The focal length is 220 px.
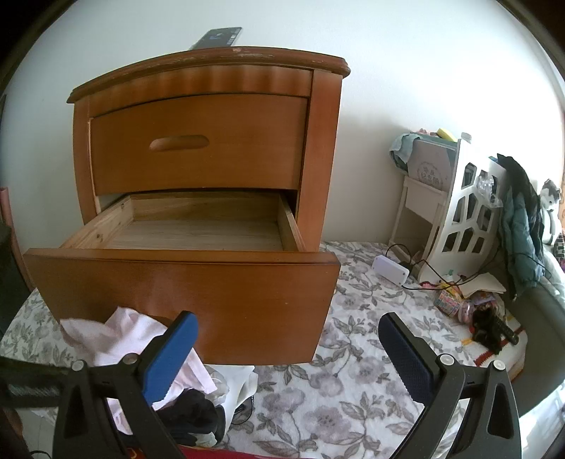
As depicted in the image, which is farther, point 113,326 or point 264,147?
point 264,147

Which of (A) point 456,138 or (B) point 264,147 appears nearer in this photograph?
(B) point 264,147

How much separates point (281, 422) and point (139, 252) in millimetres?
304

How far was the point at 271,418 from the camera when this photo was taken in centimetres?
25.8

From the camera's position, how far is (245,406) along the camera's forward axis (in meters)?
0.268

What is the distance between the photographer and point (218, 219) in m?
0.446

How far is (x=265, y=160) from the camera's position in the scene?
0.304 metres

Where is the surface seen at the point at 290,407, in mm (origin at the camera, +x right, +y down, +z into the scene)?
(7, 252, 278)

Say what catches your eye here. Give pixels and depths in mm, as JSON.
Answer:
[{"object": "floral bedspread", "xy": [353, 353], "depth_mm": 379}]

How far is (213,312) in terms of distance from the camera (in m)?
0.177

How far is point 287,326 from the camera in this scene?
0.640ft

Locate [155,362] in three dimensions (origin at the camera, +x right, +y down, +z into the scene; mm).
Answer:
(-51, 44, 64)

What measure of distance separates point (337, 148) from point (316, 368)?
63.7 cm

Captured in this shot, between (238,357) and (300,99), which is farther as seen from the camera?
(300,99)

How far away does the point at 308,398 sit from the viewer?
0.294 m

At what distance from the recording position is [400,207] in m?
0.757

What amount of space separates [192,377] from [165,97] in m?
0.367

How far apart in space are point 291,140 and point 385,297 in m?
0.454
